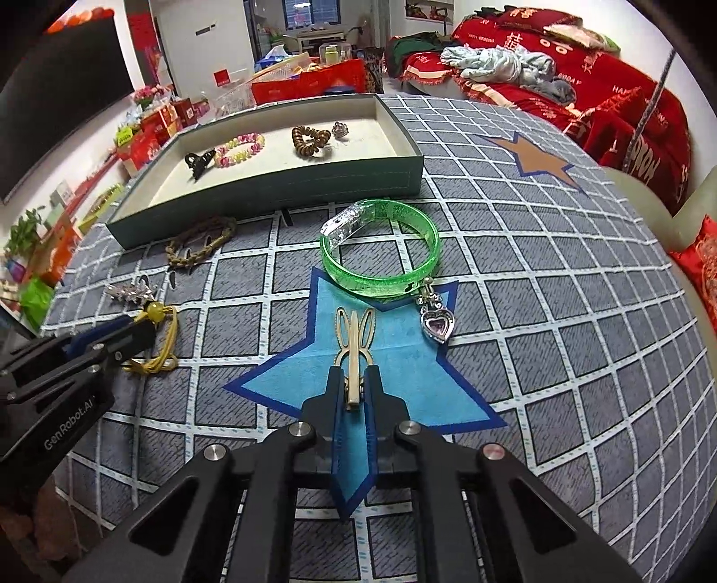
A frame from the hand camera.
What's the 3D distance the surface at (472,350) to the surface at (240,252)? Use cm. 16.0 cm
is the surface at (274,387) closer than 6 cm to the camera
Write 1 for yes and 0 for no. 0
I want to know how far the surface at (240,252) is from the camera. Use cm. 18.0 cm
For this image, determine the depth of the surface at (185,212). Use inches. 7.3 in
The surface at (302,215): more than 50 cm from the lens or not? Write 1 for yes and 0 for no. 0
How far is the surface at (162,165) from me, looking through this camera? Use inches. 10.2 in
